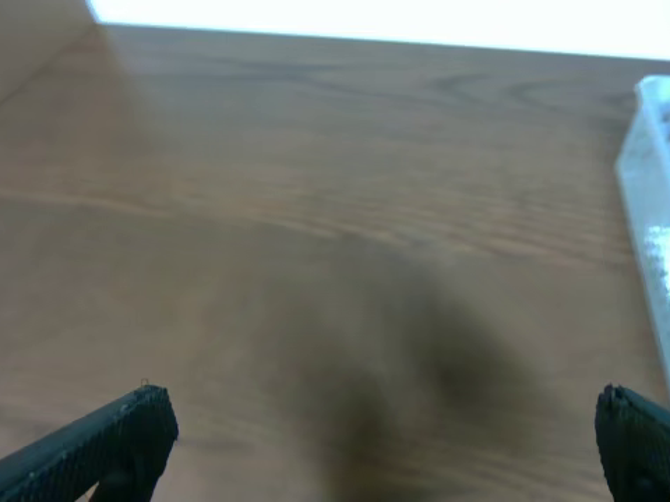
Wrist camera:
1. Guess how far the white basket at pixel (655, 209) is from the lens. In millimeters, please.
330
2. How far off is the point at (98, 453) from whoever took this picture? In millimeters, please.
78
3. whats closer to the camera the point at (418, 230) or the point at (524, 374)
point at (524, 374)
